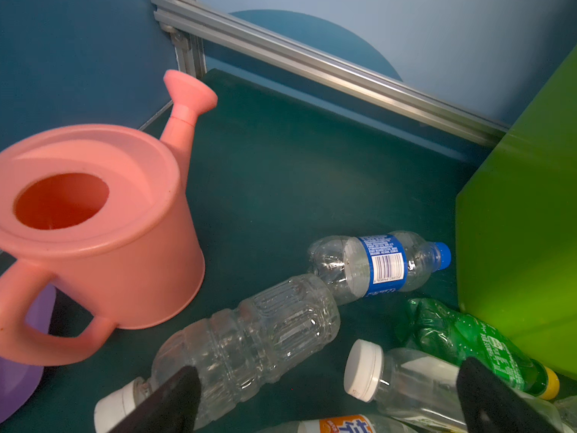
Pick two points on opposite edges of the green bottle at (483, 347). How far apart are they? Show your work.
Physical size ≈ 15.7 cm
Edge pixels: (402, 316), (556, 375)
Apparent size = sqrt((556 - 402)^2 + (375 - 316)^2) = 165 px
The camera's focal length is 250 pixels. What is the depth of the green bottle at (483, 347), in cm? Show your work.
Depth = focal length * physical size / apparent size = 250 * 15.7 / 165 = 23.8 cm
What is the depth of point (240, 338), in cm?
17.2
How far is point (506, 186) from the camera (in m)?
0.289
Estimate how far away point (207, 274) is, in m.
0.248
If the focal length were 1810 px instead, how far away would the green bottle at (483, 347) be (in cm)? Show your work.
Depth = focal length * physical size / apparent size = 1810 * 15.7 / 165 = 172.2 cm
